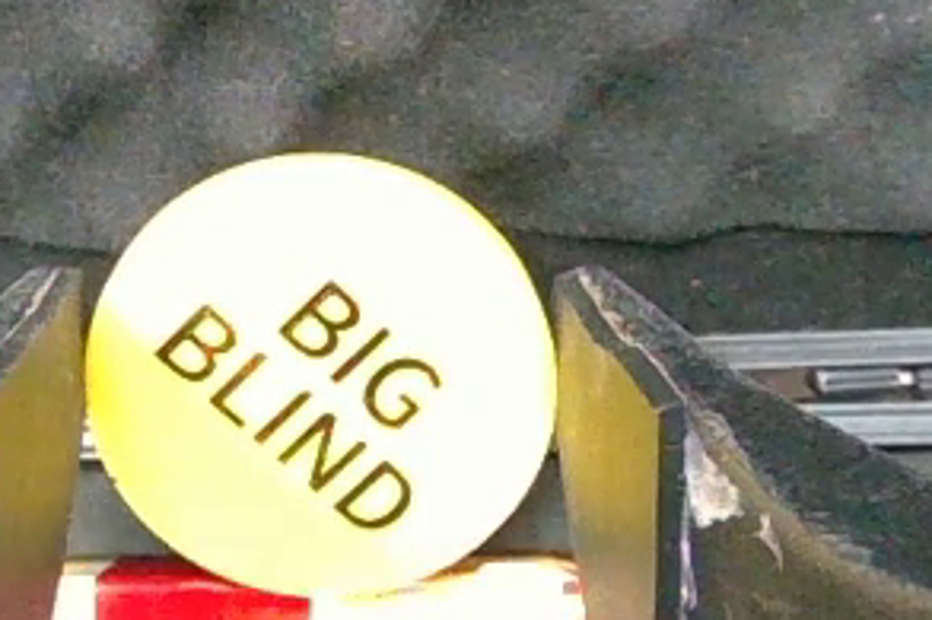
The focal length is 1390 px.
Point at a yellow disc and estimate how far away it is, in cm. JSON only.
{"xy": [322, 335], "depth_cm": 14.5}
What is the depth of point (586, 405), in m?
0.129
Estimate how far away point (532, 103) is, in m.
0.165
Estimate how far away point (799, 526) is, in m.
0.079
